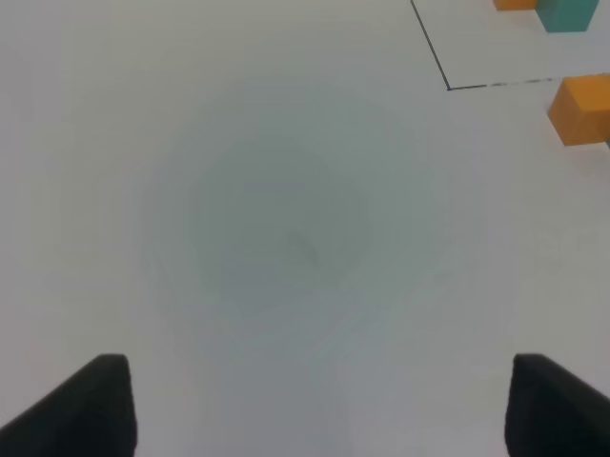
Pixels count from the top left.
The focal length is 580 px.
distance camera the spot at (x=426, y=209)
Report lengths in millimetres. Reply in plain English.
The distance from the camera to the spot at (x=426, y=209) is 446 millimetres.
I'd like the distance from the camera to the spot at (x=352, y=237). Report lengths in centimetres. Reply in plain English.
The camera sees the spot at (x=352, y=237) at a depth of 43.0 centimetres.
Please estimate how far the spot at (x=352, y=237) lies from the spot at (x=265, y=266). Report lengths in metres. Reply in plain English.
distance from the spot at (x=352, y=237) to the spot at (x=265, y=266) is roughly 0.068 metres
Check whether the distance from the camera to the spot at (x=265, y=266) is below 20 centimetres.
No.
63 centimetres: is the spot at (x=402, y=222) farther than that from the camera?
No.
